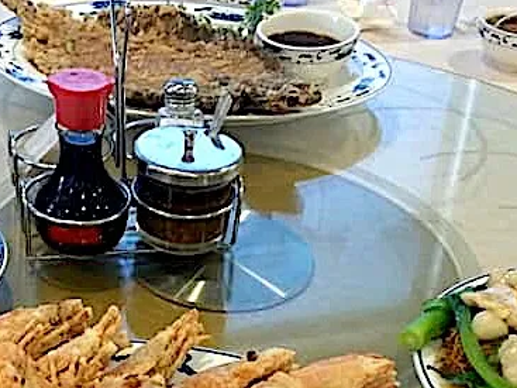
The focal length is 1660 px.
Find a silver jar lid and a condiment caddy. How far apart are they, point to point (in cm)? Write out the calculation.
Silver jar lid: at (188, 157), depth ≈ 111.0 cm
Condiment caddy: at (127, 205), depth ≈ 113.8 cm
Gap across the image ≈ 5.1 cm
Depth gap = 113.8 − 111.0 = 2.8 cm
Straight-line distance = √(gap across the image² + depth gap²) = √(5.1² + 2.8²) = 5.8 cm
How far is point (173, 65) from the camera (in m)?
1.40
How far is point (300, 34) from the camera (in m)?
1.44
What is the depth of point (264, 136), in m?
1.35
